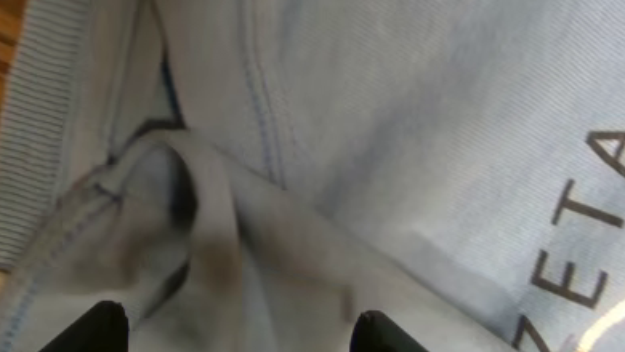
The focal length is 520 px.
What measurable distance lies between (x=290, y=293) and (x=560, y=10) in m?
0.083

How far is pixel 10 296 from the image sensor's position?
0.106m

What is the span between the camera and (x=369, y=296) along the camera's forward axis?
0.122 meters

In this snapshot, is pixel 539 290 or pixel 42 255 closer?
pixel 42 255

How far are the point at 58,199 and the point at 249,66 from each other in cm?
4.9

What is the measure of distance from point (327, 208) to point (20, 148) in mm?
66

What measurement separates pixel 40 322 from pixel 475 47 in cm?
11.0

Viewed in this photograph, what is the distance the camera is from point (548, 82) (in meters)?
0.117

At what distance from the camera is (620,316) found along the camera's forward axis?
138mm

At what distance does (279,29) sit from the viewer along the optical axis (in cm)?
10.3

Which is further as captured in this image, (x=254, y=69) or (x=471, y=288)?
(x=471, y=288)

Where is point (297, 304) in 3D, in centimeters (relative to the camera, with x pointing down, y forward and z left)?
(2.9, 11.9, 0.4)

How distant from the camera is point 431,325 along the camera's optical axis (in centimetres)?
12.7

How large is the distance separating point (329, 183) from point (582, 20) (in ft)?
0.206

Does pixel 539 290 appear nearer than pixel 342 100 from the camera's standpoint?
No

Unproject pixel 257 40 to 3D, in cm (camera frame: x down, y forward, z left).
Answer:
(-2.7, 10.2, 1.1)

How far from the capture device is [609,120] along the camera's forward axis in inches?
4.83

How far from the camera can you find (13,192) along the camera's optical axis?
103 millimetres

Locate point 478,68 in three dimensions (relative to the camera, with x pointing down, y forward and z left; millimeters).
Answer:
(-23, 113, -34)

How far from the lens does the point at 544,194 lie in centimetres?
12.5

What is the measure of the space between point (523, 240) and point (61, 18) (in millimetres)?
112
